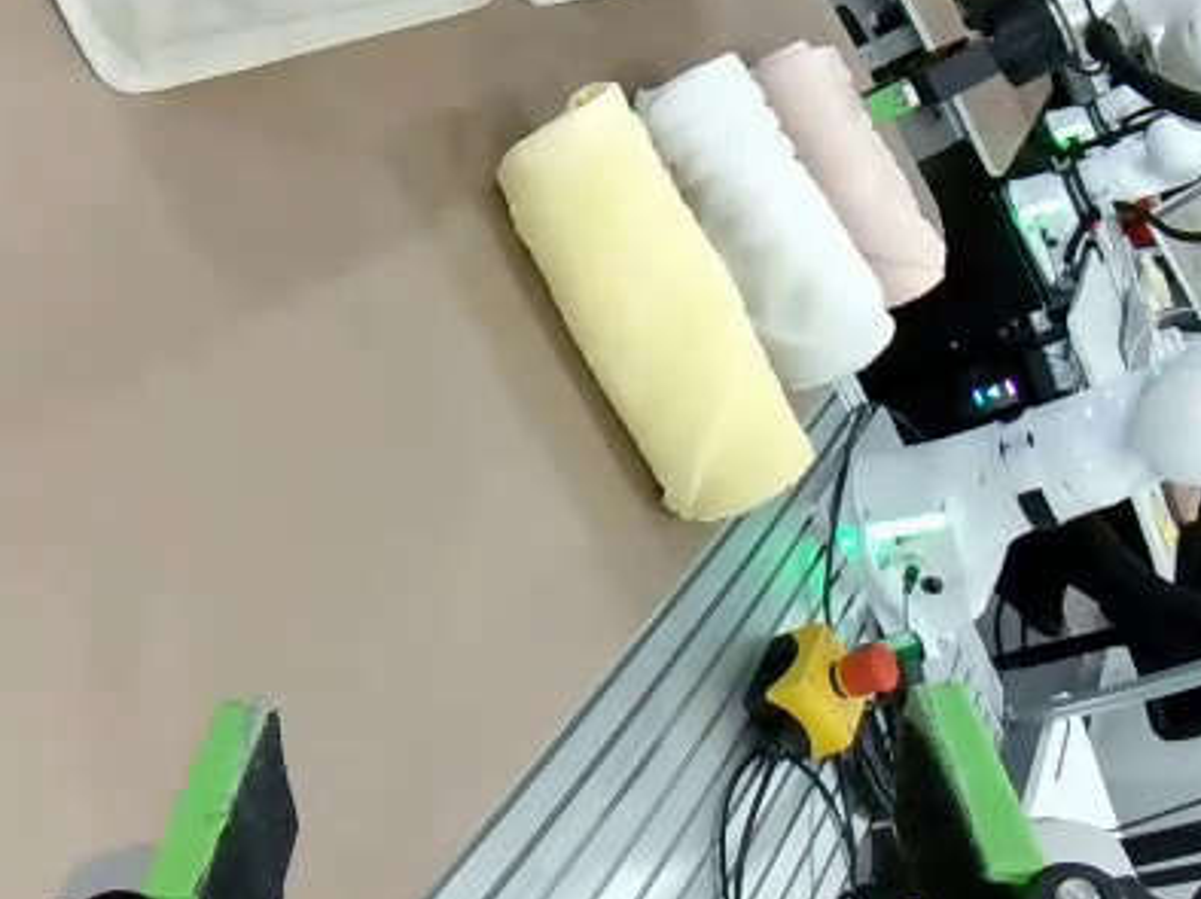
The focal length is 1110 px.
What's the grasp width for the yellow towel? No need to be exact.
0.08 metres
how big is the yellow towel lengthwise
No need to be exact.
0.21 metres
